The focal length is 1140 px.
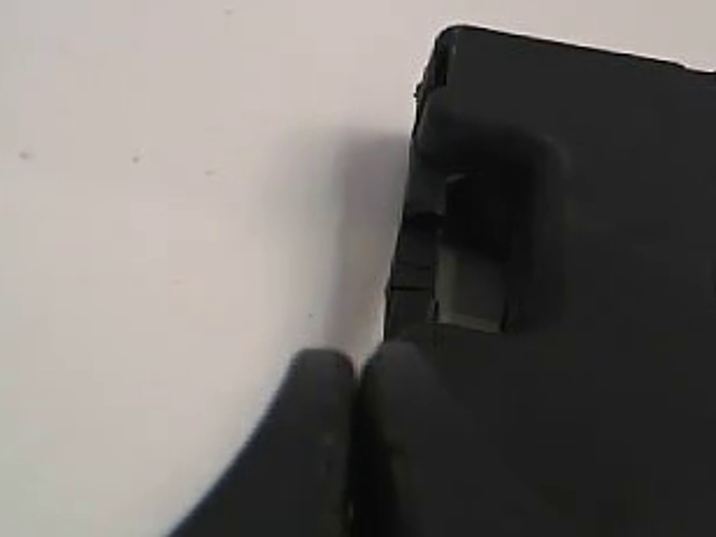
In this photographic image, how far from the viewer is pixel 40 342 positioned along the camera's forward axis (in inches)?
14.66

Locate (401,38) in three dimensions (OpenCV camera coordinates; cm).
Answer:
(2.1, -11.4, 55.7)

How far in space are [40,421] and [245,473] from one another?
273 mm

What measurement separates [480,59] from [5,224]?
185 mm

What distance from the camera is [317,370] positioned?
11.1cm

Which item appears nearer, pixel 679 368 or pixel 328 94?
pixel 679 368

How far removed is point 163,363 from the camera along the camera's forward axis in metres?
0.37

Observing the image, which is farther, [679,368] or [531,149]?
[531,149]

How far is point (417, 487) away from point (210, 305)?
0.31m

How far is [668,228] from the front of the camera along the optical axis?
359mm

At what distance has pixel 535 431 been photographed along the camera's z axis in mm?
283

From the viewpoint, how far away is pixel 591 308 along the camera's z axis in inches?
12.73

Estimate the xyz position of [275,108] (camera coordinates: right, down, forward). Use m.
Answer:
(-0.036, -0.070, 0.495)

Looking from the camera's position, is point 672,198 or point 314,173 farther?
point 314,173

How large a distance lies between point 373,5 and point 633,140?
0.739 feet

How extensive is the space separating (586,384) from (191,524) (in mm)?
228

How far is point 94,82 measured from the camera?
0.49 m

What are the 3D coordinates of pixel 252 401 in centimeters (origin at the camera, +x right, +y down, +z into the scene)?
(-3.3, 4.1, 36.5)

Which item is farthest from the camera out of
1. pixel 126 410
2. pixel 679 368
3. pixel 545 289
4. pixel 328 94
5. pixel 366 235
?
pixel 328 94

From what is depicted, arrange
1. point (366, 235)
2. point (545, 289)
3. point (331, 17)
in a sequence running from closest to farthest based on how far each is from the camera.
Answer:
point (545, 289) < point (366, 235) < point (331, 17)

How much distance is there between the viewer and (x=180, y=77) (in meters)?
0.50

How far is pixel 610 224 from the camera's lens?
1.169 feet

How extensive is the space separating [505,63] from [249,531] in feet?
1.20
